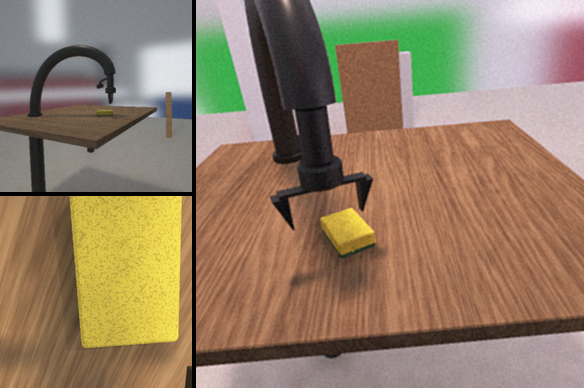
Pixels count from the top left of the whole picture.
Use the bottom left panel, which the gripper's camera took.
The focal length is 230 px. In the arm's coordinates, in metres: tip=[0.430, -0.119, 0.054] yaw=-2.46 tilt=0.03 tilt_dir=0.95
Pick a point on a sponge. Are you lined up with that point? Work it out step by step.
Sponge: at (127, 262)
Spot straight below the gripper: (70, 324)
Offset right in the picture ~ 0.035 m
Offset up in the picture ~ 0.048 m
Picture right, in the arm's axes = (cos(yaw), sin(yaw)) = (cos(-2.46), sin(-2.46)) = (-0.777, -0.630)
Picture up, in the arm's axes = (-sin(yaw), cos(yaw)) = (0.630, -0.777)
Move = offset right * picture right + offset up * picture up = 0.035 * (-0.777, -0.630) + 0.048 * (0.630, -0.777) = (0.003, -0.059) m
New position = tip + move = (0.430, -0.119) + (0.003, -0.059) = (0.433, -0.178) m
Length of the move = sqrt(0.003**2 + (-0.059)**2) = 0.059 m
Lined up (within 0.02 m)? 0.059 >= 0.02, so no
